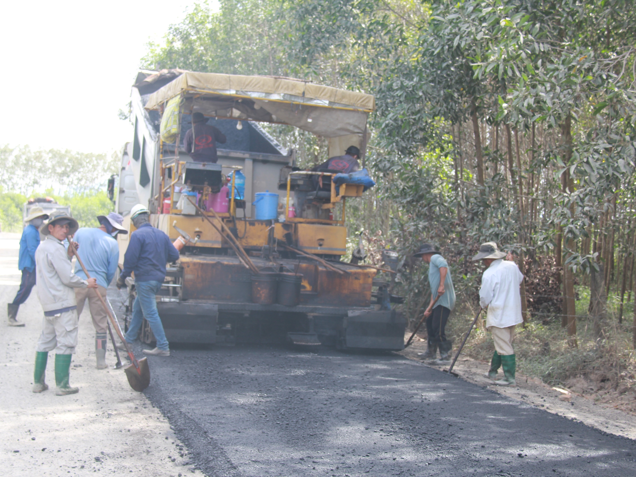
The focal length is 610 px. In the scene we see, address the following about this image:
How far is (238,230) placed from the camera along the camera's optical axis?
7607 millimetres

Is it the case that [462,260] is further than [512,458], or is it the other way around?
[462,260]

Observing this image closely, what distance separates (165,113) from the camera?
24.3 feet

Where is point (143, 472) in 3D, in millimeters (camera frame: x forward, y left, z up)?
(3513, 1011, -1354)

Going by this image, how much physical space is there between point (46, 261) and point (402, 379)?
3.53 metres

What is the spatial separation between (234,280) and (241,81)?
7.52ft

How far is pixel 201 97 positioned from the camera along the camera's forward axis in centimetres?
739

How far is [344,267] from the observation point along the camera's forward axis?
7.53 meters

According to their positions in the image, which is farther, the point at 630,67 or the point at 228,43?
the point at 228,43

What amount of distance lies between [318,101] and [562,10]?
2945 millimetres

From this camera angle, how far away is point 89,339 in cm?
751

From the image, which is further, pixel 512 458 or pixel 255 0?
pixel 255 0

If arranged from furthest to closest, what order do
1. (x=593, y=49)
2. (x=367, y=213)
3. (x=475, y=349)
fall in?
(x=367, y=213) > (x=475, y=349) > (x=593, y=49)

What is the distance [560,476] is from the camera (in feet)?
12.2

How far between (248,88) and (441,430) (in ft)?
14.4

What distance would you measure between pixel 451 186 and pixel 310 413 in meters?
5.89

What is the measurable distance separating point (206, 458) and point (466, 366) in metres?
4.32

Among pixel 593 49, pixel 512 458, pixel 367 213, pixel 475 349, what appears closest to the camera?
pixel 512 458

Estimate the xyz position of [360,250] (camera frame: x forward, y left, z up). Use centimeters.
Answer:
(818, -57, -17)

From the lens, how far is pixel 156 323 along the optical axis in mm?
6411

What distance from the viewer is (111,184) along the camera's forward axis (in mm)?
13338

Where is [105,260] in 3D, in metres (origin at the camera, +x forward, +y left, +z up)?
(6.28, 2.20, -0.23)

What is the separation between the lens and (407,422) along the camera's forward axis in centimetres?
466
